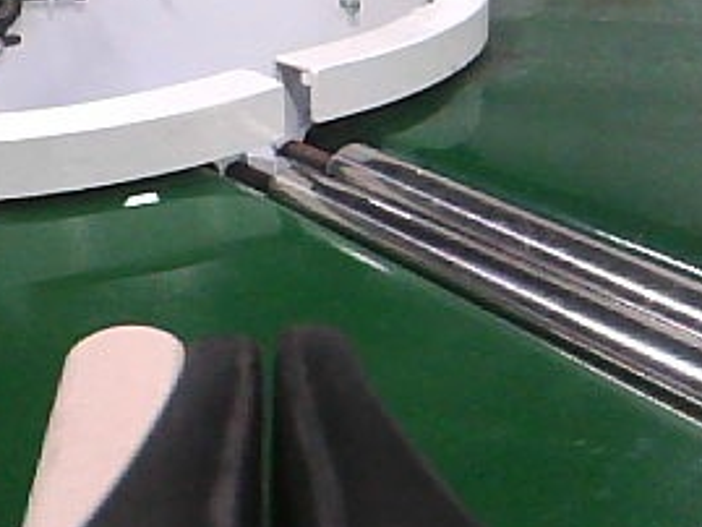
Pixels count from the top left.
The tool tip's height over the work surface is 19.0cm.
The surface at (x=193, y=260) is 0.0cm above the work surface.
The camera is 25.8cm above the work surface.
